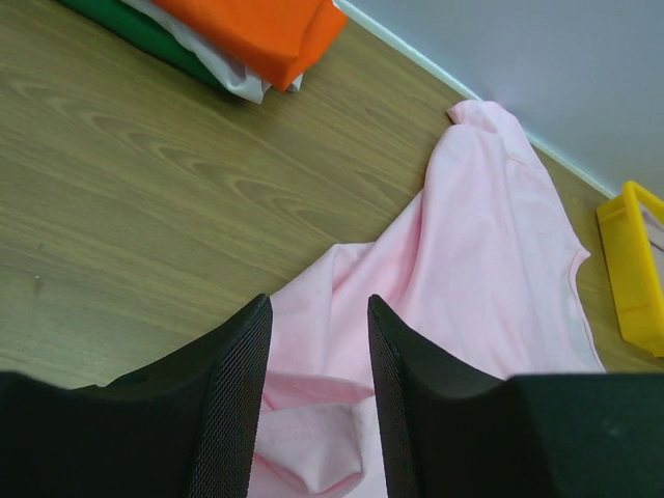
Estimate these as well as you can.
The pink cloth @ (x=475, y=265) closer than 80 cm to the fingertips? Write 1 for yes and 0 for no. 1
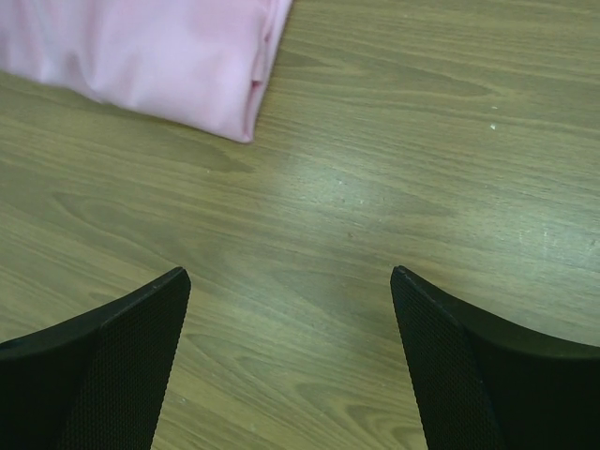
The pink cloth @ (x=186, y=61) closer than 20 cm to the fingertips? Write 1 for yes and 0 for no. 1
